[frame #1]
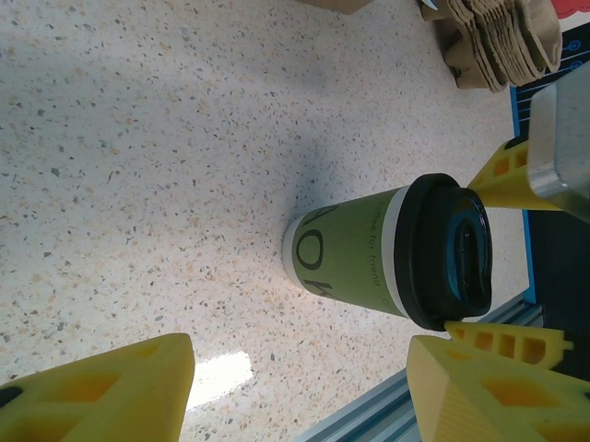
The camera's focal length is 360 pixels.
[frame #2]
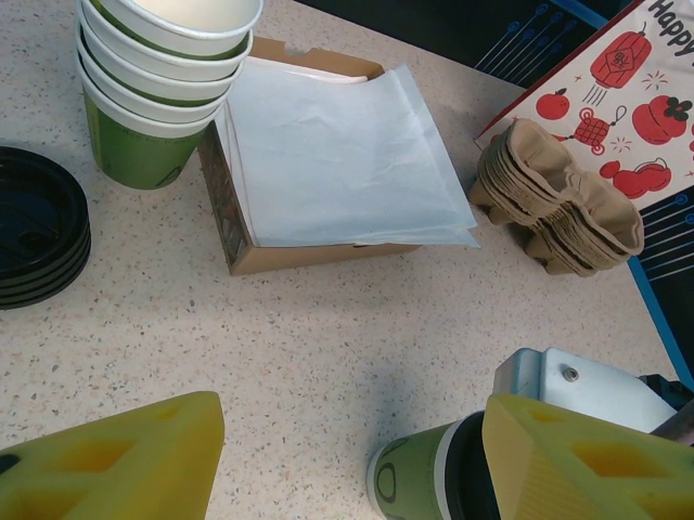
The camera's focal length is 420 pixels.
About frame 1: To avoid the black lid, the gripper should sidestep left.
